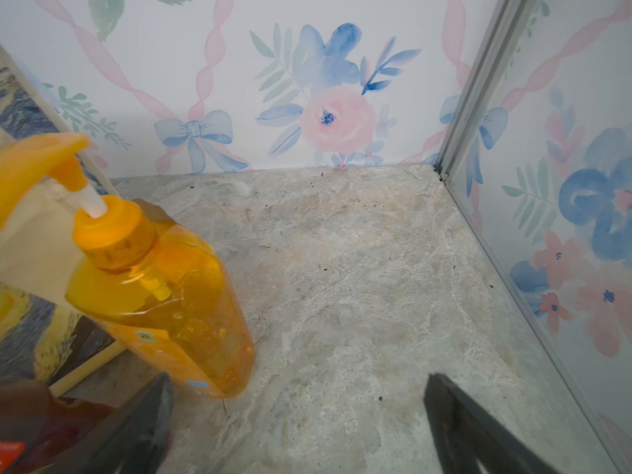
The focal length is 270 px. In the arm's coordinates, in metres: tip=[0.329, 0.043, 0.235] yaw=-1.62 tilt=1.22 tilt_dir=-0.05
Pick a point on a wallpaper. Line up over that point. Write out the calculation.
Wallpaper: pixel (575, 178)
Where the gripper would land: (308, 461)
Offset right in the image ≈ 0.329 m
Offset up in the image ≈ 0.245 m
Image right, in the arm's axes = (cos(yaw), sin(yaw)) = (cos(-1.62), sin(-1.62)) = (-0.049, -0.999)
Image up, in the arm's axes = (-sin(yaw), cos(yaw)) = (0.999, -0.049)
Move = offset right × image right + offset up × image up = 0.329 × (-0.049, -0.999) + 0.245 × (0.999, -0.049) = (0.229, -0.341) m
Target = tip + move = (0.329, 0.043) + (0.229, -0.341) = (0.558, -0.298) m
Length of the move = √(0.229² + (-0.341)²) = 0.411 m
Lined up before moving (within 0.02 m)? 0.411 ≥ 0.02, so no
